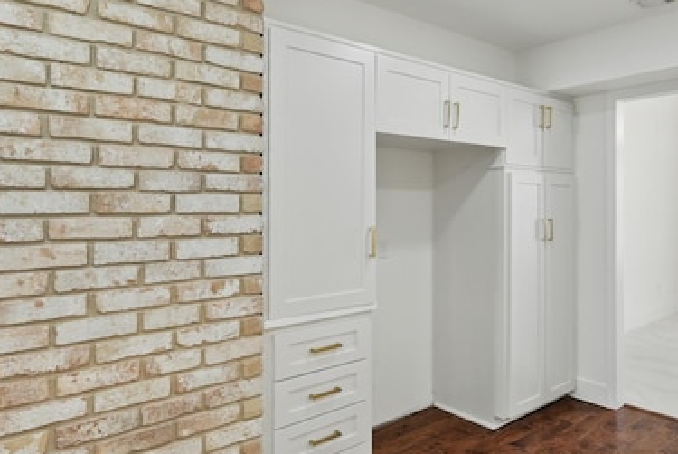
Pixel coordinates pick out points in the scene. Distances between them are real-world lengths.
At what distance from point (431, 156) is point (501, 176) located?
589mm

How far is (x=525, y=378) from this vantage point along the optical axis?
3.35 metres

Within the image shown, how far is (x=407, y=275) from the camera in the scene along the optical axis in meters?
3.55

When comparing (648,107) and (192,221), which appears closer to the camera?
(192,221)

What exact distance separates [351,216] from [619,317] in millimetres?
2202

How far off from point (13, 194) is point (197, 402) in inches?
37.5

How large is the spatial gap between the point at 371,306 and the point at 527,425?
58.8 inches

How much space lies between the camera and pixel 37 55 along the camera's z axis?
5.99 ft

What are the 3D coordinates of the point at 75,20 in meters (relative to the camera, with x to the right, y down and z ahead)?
(-0.84, -0.68, 1.88)

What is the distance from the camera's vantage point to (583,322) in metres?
3.67

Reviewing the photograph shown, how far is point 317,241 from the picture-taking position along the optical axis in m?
2.44

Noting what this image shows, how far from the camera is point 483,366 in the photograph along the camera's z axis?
3.35 meters

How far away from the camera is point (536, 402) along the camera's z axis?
3.44 metres

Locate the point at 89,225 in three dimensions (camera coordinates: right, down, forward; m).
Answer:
(-0.80, -0.01, 1.93)

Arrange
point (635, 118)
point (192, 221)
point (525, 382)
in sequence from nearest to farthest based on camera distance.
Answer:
1. point (192, 221)
2. point (525, 382)
3. point (635, 118)

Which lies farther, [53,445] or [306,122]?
[306,122]

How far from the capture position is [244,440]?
2.28m

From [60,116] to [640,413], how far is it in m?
3.65

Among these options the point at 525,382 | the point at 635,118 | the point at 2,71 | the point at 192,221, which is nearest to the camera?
the point at 2,71

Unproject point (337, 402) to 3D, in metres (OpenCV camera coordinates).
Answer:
(0.01, 0.81, 2.57)

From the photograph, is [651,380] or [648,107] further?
[648,107]

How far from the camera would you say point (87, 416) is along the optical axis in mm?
1959

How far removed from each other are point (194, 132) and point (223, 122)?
12 cm
